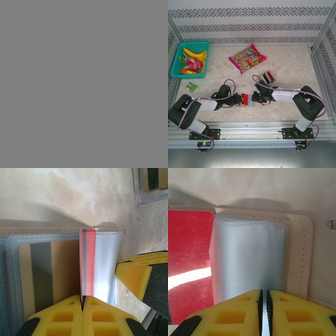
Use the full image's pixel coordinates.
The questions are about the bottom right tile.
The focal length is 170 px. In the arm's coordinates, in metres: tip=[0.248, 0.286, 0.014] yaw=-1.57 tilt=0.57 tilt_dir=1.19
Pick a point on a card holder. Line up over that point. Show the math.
Card holder: pixel (302, 253)
Spot straight below the gripper: (266, 298)
Gap right in the image ≈ 0.016 m
Gap up in the image ≈ 0.027 m
Image right, in the arm's axes = (cos(yaw), sin(yaw)) = (cos(-1.57), sin(-1.57)) = (0.001, -1.000)
Image up, in the arm's axes = (-sin(yaw), cos(yaw)) = (1.000, 0.001)
Move = gap right × image right + gap up × image up = 0.016 × (0.001, -1.000) + 0.027 × (1.000, 0.001) = (0.027, -0.016) m
Target = tip + move = (0.248, 0.286) + (0.027, -0.016) = (0.275, 0.270) m
Distance to move = √(0.027² + (-0.016)²) = 0.031 m
Lined up already (within 0.02 m)? 0.031 ≥ 0.02, so no
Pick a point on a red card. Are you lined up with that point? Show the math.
Red card: pixel (178, 253)
Spot straight below the gripper: (266, 298)
Gap right in the image ≈ -0.060 m
Gap up in the image ≈ 0.018 m
Image right, in the arm's axes = (cos(yaw), sin(yaw)) = (cos(-1.57), sin(-1.57)) = (0.001, -1.000)
Image up, in the arm's axes = (-sin(yaw), cos(yaw)) = (1.000, 0.001)
Move = gap right × image right + gap up × image up = -0.060 × (0.001, -1.000) + 0.018 × (1.000, 0.001) = (0.018, 0.060) m
Target = tip + move = (0.248, 0.286) + (0.018, 0.060) = (0.266, 0.346) m
Distance to move = √(0.018² + 0.060²) = 0.063 m
Lined up (within 0.02 m)? 0.063 ≥ 0.02, so no
